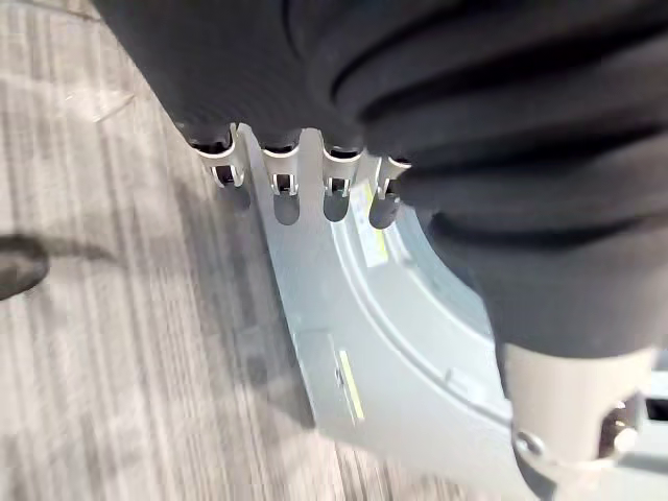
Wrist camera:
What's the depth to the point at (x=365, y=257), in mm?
I'd say 370 mm.
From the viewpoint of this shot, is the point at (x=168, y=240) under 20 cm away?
Nope
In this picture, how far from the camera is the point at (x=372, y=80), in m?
Around 0.057 m.
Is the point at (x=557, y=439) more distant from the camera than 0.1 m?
Nope
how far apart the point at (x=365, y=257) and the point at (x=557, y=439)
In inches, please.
Roughly 12.1 in.
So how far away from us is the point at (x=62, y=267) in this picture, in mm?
371 mm from the camera.
